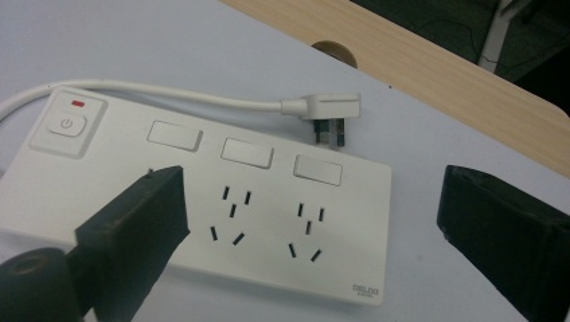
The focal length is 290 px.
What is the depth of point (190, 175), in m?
0.17
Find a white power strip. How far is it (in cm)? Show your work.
Pixel: (288, 199)
Endpoints: (18, 155), (386, 230)
Span in the image = √((386 - 18)² + (230 - 155)²) = 376 px
Real span ≈ 20.9 cm
Distance = focal length × real span / span in the image = 290 × 20.9 / 376 = 16.1 cm
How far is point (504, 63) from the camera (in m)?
1.14
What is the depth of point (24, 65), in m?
0.20
